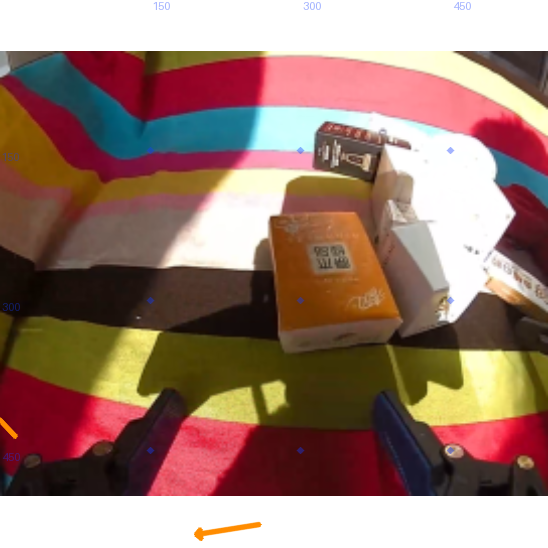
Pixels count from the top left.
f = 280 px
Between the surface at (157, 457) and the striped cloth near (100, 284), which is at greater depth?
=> striped cloth near (100, 284)
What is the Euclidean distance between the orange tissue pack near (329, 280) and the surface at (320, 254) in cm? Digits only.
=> 1.6
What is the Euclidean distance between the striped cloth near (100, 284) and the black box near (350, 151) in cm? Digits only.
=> 21.8
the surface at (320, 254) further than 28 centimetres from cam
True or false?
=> false
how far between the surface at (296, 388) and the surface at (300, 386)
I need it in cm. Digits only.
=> 0.2
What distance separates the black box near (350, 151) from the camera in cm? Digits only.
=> 22.0
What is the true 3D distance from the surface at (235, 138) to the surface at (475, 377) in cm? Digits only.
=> 30.4
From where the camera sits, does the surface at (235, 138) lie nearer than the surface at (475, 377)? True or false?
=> false
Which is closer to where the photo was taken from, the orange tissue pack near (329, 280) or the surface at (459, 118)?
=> orange tissue pack near (329, 280)
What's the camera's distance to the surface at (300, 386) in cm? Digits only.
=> 11.7
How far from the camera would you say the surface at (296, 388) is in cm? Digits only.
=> 11.7
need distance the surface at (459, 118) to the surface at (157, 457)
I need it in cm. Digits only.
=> 39.5
